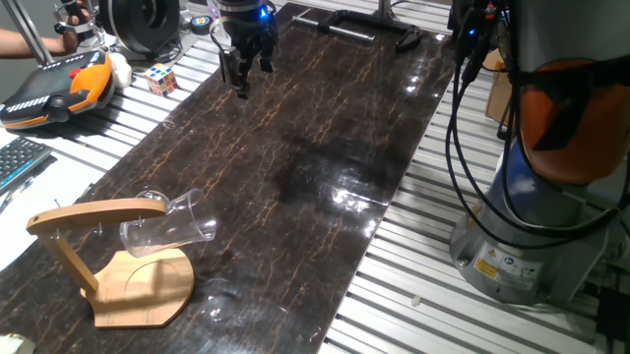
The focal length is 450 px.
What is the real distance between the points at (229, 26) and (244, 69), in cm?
7.4
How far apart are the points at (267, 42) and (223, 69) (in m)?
0.10
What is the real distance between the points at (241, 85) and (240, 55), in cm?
5.2
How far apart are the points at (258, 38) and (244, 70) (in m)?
0.06
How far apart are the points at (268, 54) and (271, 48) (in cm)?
1.5
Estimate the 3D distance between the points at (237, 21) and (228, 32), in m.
0.03
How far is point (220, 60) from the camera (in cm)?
72.8
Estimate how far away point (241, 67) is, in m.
0.76
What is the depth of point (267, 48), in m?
0.80
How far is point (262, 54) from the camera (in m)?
0.83
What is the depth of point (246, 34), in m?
0.72
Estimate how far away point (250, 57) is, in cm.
75.5
